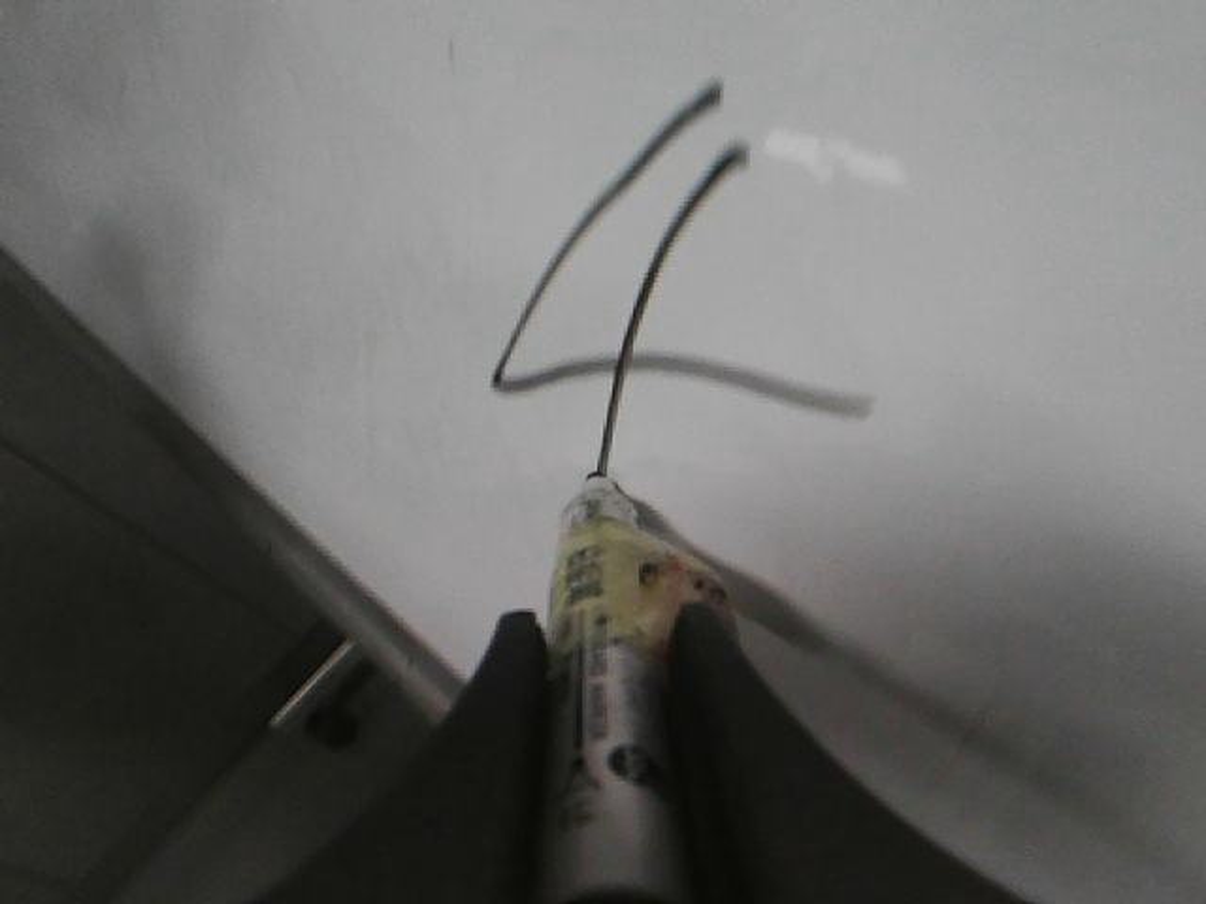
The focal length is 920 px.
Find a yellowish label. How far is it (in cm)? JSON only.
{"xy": [622, 582], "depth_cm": 11.6}
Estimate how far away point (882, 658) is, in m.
0.157
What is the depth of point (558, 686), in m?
0.100
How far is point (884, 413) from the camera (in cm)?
14.8
